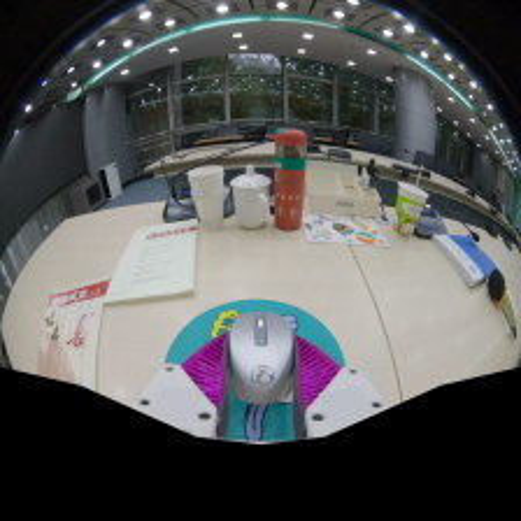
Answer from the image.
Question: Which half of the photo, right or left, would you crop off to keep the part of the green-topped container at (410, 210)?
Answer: left

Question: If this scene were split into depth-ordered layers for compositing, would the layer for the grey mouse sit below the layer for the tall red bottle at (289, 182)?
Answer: no

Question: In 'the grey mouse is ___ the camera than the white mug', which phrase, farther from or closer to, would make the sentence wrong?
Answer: farther from

